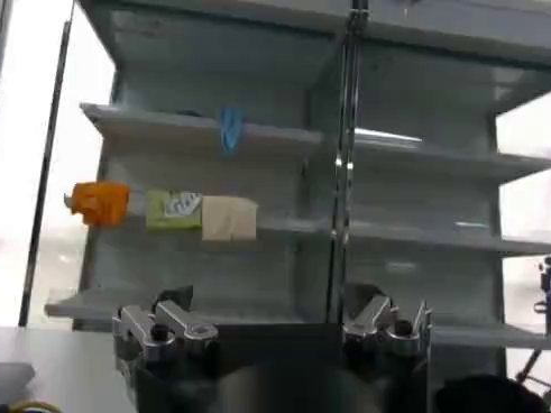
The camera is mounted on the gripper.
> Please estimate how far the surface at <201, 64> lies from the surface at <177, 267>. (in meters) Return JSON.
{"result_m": 0.91}
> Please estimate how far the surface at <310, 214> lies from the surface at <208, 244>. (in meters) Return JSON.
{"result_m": 0.47}
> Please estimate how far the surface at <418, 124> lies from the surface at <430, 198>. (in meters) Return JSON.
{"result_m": 0.37}
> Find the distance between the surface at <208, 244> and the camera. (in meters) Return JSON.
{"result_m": 1.63}
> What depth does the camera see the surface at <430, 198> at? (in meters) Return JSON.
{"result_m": 1.79}
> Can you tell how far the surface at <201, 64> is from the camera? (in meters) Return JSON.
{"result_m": 1.66}
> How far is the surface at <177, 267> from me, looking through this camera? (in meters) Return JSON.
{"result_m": 1.61}
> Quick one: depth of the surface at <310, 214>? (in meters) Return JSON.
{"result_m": 1.51}
